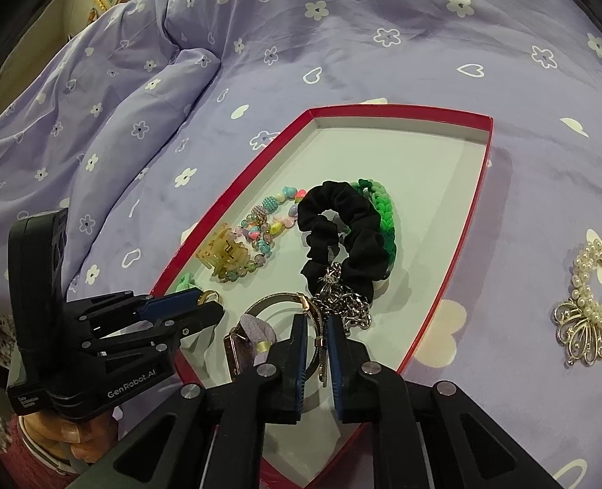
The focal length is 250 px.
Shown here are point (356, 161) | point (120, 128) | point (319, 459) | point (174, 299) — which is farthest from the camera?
point (120, 128)

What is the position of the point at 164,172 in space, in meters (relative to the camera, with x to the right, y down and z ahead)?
(-0.260, -0.138, 0.406)

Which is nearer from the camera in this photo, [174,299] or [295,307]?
[295,307]

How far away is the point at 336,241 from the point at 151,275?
222 millimetres

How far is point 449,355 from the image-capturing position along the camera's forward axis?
3.91 inches

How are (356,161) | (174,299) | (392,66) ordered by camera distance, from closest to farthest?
(174,299)
(356,161)
(392,66)

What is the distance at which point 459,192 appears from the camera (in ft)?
0.491

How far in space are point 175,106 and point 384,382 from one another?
66.2 cm

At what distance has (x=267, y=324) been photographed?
0.144m

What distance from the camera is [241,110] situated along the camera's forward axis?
0.388 meters

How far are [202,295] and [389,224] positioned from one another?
157 mm

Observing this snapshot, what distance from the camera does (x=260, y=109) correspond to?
14.06 inches

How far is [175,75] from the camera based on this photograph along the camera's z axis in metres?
0.463

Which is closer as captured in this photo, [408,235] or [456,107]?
[408,235]

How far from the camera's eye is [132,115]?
431 mm

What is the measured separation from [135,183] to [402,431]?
602 mm

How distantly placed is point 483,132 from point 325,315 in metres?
0.198

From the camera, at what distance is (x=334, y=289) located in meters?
0.131

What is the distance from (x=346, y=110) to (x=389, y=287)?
8.10 inches

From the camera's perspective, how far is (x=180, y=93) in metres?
0.481

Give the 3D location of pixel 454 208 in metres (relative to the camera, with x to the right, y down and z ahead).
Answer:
(0.104, -0.026, 0.146)

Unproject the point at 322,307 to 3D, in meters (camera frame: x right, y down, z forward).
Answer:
(0.012, 0.035, 0.132)

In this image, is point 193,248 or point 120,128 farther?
point 120,128
